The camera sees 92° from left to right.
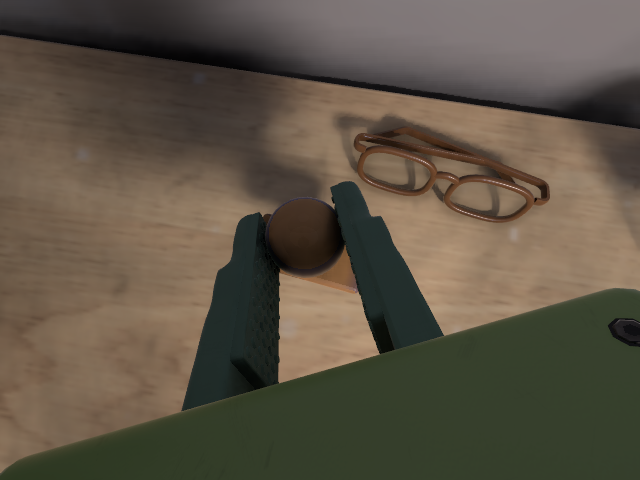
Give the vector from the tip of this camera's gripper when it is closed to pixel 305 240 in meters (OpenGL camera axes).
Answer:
(0.004, -0.016, 0.038)

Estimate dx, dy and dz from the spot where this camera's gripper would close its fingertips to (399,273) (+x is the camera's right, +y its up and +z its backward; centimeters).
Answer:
(2.8, -2.4, 6.9)

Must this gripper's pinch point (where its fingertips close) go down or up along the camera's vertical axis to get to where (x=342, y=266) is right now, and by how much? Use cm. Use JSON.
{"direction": "down", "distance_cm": 3.0}

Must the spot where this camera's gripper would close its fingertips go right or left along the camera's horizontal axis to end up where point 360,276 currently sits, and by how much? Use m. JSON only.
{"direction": "right", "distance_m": 0.019}

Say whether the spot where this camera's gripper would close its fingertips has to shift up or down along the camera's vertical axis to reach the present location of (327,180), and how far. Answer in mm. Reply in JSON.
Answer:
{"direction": "up", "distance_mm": 30}

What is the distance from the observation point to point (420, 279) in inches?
8.95

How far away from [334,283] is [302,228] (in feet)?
0.212

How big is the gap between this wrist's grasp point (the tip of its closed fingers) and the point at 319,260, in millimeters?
43

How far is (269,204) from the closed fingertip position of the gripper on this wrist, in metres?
0.098

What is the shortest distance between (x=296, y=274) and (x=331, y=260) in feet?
0.047

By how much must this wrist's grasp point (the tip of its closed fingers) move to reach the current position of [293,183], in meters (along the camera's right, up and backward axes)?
(-0.012, 0.028, -0.095)

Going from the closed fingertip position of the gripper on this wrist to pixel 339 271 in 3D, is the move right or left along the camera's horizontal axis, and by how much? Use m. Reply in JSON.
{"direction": "right", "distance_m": 0.019}

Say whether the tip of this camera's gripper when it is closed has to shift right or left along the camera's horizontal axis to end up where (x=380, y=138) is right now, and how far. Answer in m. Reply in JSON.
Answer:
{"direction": "right", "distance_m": 0.051}

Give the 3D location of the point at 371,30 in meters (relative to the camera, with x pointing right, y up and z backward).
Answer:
(0.037, 0.152, -0.224)

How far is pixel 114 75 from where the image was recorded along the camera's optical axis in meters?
0.257

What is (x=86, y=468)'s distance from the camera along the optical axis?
0.159 feet

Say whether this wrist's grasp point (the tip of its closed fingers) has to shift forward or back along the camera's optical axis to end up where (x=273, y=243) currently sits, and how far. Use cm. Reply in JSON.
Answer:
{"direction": "back", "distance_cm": 3.3}

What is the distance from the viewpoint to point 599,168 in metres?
0.241

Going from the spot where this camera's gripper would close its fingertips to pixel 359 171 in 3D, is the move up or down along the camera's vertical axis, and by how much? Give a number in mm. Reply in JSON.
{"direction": "up", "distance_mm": 34}
